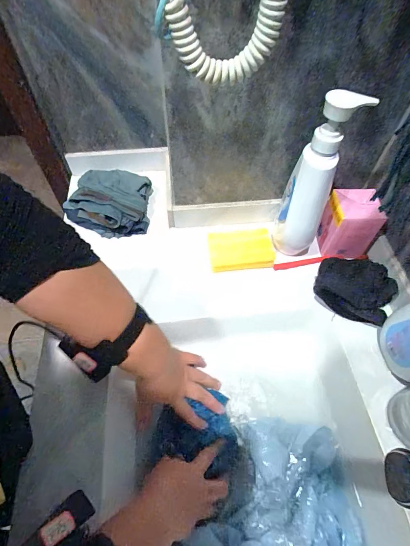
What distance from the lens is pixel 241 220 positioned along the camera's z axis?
0.587 metres

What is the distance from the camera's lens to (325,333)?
489 mm

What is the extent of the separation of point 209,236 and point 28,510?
1.389 ft

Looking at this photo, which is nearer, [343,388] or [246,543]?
[246,543]

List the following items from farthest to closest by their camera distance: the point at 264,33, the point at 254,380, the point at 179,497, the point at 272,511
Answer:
the point at 254,380 > the point at 272,511 > the point at 179,497 > the point at 264,33

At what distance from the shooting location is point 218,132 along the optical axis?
1.495 ft

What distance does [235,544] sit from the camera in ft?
1.308

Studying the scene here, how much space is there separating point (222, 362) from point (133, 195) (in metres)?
0.331

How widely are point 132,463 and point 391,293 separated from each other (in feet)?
1.373

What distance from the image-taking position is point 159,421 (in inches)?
17.35

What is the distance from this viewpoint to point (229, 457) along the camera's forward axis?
1.497ft

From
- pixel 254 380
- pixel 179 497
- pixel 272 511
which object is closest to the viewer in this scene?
pixel 179 497

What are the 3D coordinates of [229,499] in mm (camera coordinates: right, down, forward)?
(33, 308, 432)

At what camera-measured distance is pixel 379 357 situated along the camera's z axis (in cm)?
46.4

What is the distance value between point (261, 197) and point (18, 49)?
1.435 ft

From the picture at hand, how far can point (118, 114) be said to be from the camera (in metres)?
0.593

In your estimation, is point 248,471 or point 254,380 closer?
point 248,471

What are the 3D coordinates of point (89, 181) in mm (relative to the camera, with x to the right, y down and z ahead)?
(-211, -167, 580)

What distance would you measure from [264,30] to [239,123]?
142 millimetres

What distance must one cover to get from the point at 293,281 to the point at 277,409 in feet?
0.683

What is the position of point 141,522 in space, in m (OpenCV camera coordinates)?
(-0.068, 0.271, 0.345)

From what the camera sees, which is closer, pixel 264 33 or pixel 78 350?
pixel 264 33

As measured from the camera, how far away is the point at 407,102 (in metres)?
0.435
